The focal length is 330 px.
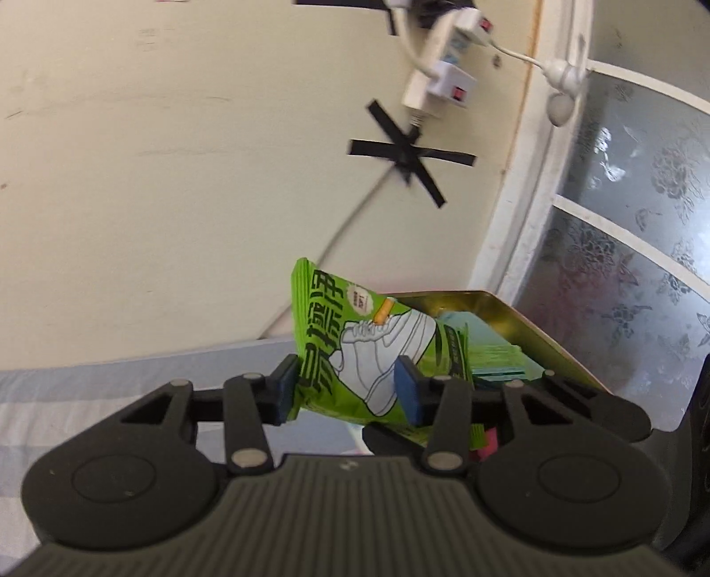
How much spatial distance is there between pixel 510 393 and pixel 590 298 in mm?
536

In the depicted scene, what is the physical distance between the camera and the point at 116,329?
1.008 feet

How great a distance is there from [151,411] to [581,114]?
674 mm

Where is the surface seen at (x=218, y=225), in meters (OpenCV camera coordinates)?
(-0.134, -0.063, 0.323)

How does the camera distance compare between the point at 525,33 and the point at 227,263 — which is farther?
the point at 525,33

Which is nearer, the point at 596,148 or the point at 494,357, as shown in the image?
the point at 494,357

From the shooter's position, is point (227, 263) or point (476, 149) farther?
point (476, 149)

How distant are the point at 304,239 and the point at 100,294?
245mm

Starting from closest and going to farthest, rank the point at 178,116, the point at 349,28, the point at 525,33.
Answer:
1. the point at 178,116
2. the point at 349,28
3. the point at 525,33

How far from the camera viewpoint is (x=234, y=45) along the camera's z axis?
0.771 feet

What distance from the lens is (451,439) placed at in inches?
2.62

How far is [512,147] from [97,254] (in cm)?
63.7

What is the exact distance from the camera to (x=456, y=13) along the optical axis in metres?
0.27

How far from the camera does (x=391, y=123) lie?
0.36 metres

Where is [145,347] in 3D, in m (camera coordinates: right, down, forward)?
(-0.239, 0.074, 0.337)

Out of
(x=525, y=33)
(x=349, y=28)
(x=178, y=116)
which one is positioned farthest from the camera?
(x=525, y=33)

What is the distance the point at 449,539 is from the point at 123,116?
0.34m

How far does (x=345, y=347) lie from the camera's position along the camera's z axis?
141 millimetres

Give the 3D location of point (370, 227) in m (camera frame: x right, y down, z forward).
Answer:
(0.031, -0.077, 0.431)

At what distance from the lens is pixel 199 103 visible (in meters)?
0.25

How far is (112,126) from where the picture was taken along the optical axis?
21.5 centimetres

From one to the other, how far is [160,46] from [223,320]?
12.31 inches

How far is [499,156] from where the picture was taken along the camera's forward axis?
19.82 inches
